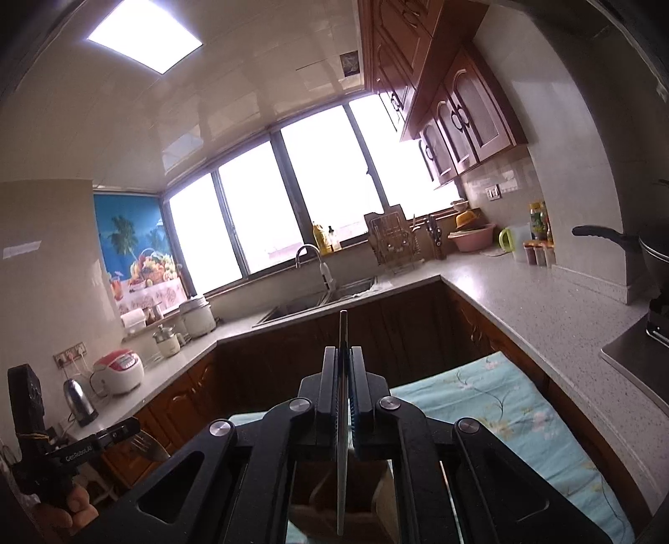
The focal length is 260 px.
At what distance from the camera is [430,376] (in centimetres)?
140.8

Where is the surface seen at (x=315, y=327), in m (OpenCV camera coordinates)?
(-0.133, 0.220, 1.417)

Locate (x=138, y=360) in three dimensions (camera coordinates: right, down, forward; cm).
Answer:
(-110.1, 40.3, 105.3)

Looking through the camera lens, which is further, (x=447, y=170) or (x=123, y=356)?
(x=447, y=170)

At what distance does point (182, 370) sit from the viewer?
3.823ft

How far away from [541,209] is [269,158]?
6.571 ft

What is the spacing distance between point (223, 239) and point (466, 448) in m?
2.396

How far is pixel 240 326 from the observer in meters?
1.707

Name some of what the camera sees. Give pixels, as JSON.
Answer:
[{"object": "metal slotted spatula", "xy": [146, 444]}]

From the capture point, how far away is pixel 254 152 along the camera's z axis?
1.948 m

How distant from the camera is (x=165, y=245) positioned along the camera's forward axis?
6.720 ft

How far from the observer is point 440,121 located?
3.474 feet

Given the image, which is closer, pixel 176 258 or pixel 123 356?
pixel 123 356

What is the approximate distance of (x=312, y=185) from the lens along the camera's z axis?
77.44 inches

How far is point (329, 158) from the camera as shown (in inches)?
75.02

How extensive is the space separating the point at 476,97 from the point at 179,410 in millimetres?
1928

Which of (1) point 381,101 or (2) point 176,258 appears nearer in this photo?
(1) point 381,101

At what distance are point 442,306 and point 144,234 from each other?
7.921 ft
